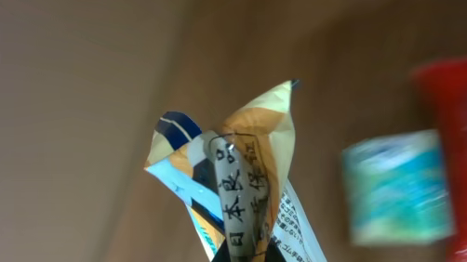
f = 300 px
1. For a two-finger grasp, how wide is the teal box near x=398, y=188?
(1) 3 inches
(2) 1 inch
1
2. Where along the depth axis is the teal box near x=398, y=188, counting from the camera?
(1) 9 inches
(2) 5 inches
1
